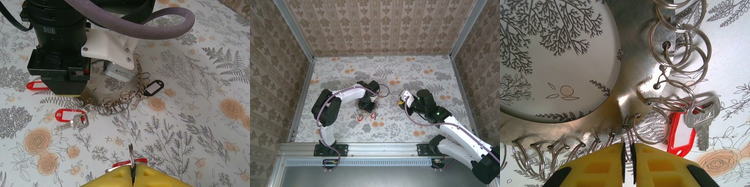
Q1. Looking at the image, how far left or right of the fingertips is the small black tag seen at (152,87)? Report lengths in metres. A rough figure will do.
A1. My estimate is 0.04 m to the right.

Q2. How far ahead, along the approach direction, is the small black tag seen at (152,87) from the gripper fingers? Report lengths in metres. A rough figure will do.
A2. Still 0.25 m.

